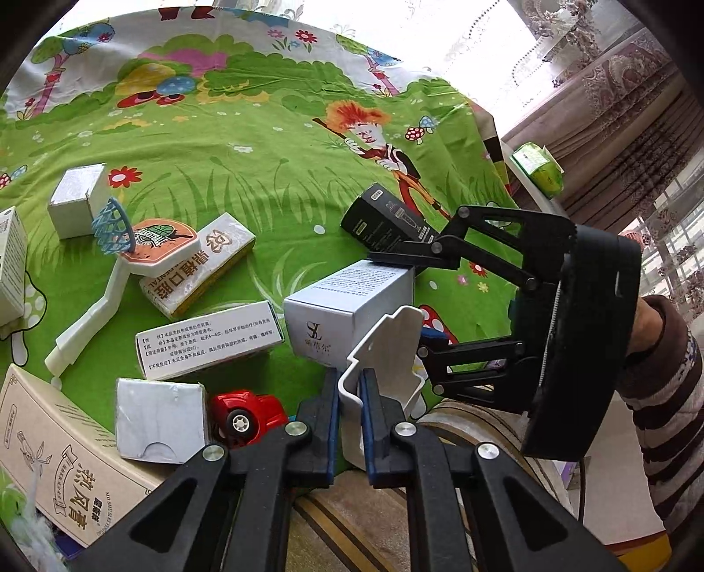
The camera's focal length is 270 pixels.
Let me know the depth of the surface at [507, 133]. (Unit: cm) 68.2 cm
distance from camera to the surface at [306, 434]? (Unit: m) 0.076 m
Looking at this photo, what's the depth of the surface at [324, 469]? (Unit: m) 0.067 m
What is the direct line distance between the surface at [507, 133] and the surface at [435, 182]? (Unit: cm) 66.5 cm
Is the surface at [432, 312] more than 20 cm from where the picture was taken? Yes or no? yes
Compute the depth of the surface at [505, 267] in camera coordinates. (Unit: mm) 132 mm
